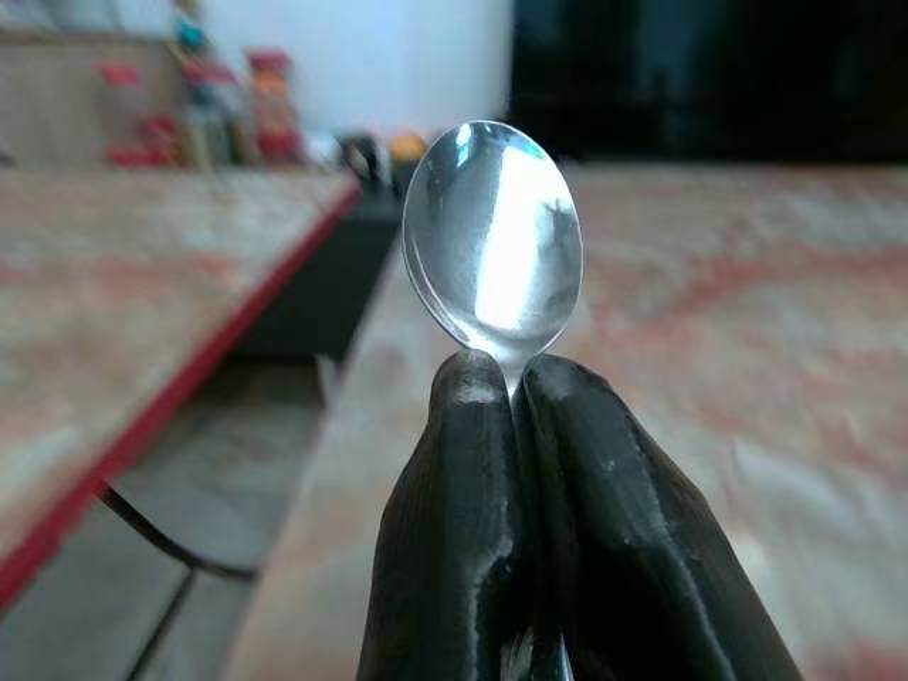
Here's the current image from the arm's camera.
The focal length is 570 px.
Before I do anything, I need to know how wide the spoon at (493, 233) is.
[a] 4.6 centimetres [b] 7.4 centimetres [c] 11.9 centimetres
a
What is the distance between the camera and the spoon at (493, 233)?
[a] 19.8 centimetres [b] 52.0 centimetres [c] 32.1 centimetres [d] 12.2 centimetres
d
